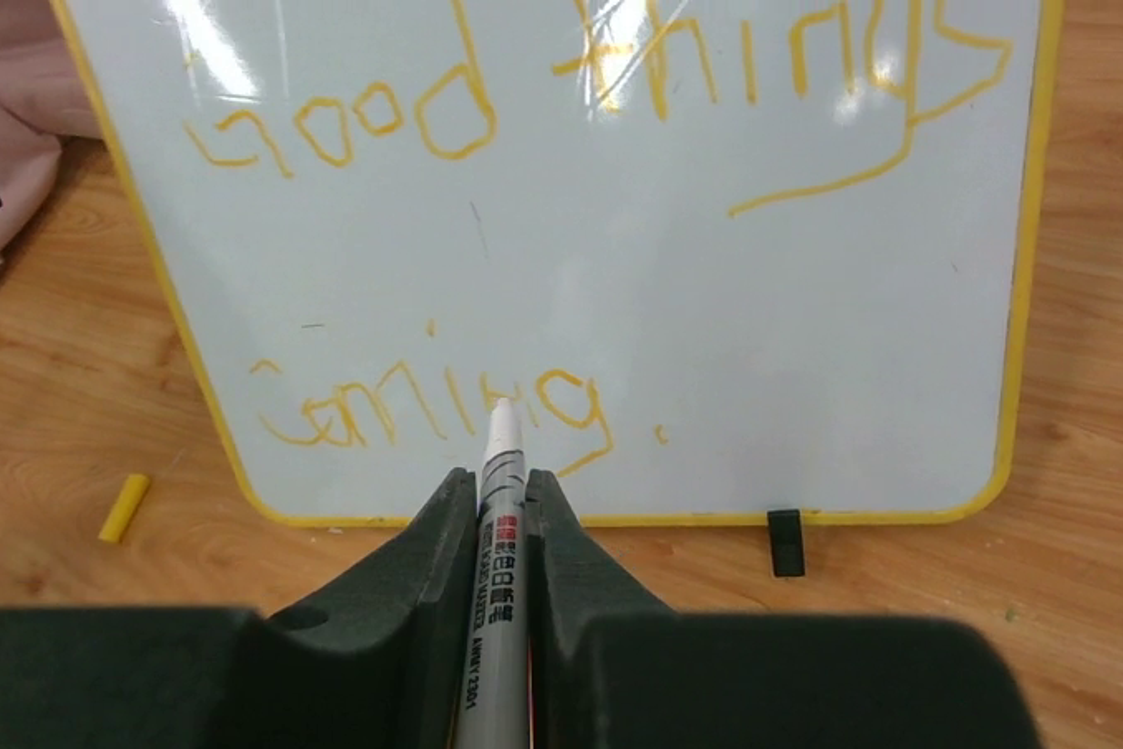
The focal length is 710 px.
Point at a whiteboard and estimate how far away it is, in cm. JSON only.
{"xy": [655, 216], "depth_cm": 25.9}
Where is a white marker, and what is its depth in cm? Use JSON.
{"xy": [497, 663], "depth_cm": 9.5}
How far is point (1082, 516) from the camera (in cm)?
29.6
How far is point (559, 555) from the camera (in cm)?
9.8
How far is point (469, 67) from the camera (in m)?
0.252
